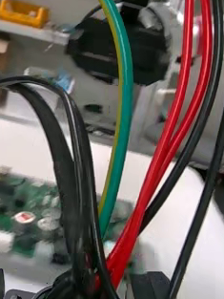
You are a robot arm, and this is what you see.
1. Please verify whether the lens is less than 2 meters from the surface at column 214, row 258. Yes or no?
Yes
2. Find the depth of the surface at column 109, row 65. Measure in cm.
46.7 centimeters from the camera.
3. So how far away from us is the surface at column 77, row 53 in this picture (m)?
Estimated at 0.466 meters.
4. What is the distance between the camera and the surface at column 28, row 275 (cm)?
Depth: 31.6 centimeters.
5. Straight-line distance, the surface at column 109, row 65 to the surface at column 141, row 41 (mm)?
Just about 49 millimeters.
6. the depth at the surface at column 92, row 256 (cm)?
The surface at column 92, row 256 sits about 9.7 centimeters away.
